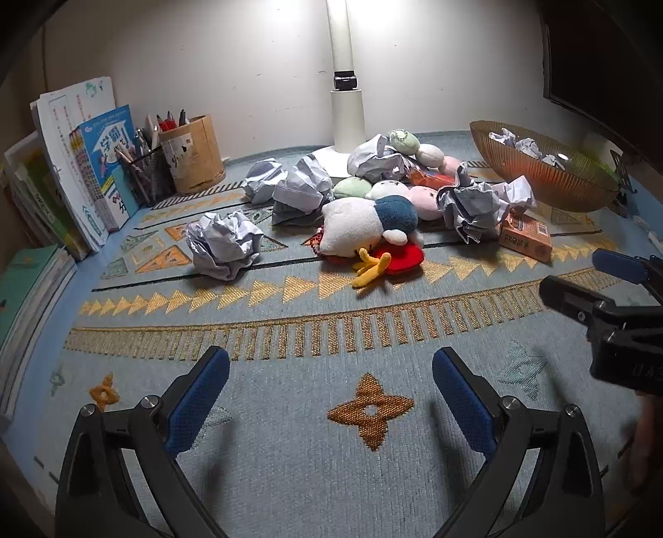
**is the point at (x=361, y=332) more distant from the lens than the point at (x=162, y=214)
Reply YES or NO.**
NO.

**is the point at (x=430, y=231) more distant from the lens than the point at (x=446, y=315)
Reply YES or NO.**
YES.

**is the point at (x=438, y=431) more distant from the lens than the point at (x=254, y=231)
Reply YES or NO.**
NO.

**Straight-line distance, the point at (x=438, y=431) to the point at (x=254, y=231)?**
0.194 m.

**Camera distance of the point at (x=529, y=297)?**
0.153 m.

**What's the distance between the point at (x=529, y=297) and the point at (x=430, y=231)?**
0.110 m.

